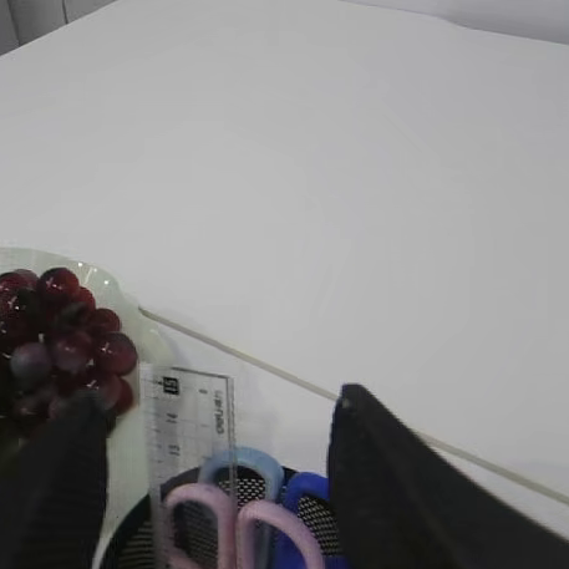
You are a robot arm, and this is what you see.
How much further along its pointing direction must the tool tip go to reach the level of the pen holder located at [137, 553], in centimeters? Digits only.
3.3
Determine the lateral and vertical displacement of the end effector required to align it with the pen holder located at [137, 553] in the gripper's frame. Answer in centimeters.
left by 2.3 and down by 7.7
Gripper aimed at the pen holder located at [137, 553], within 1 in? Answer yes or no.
No.
